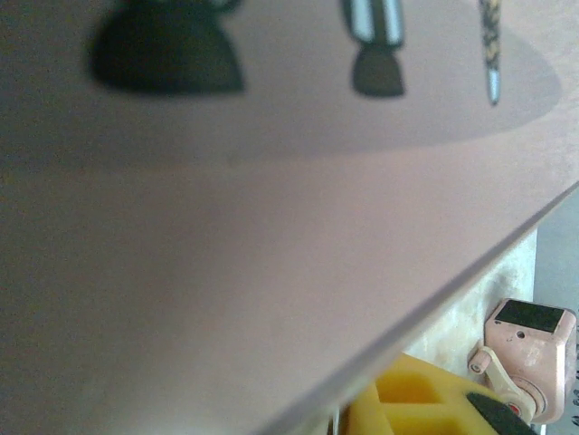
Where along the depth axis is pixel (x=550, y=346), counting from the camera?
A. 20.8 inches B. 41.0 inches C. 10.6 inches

C

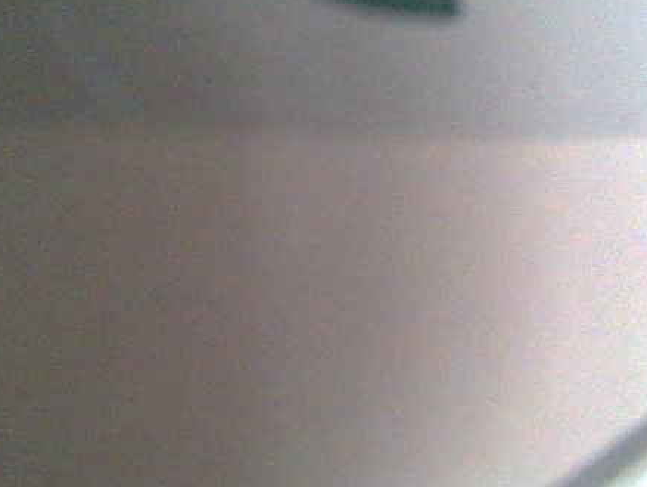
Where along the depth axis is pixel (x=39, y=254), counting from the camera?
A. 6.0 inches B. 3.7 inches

B

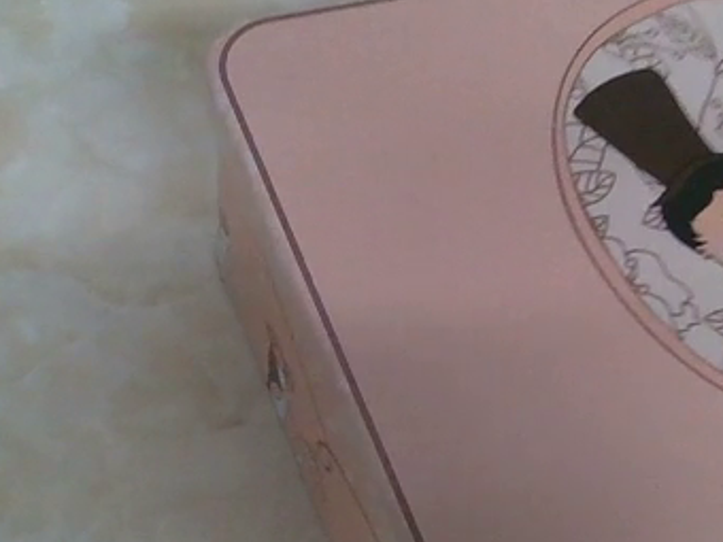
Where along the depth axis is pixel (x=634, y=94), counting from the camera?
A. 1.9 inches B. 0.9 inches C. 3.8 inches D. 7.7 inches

D

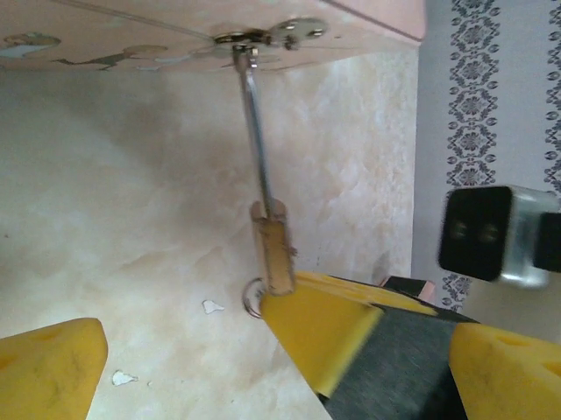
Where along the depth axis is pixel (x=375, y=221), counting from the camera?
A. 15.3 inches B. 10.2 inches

A

